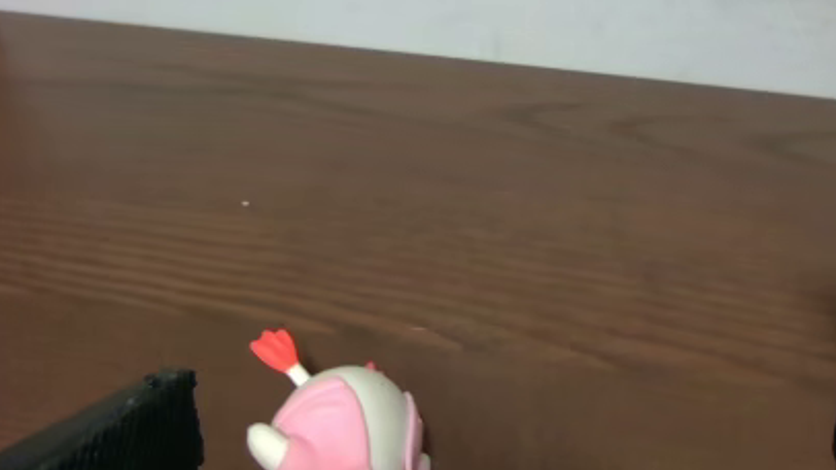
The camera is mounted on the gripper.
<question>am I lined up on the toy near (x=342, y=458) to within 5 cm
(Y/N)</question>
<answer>N</answer>
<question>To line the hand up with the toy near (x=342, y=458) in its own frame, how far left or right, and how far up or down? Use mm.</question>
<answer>left by 54 mm / down by 110 mm</answer>
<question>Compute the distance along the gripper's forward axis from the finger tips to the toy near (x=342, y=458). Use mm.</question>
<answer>84 mm</answer>
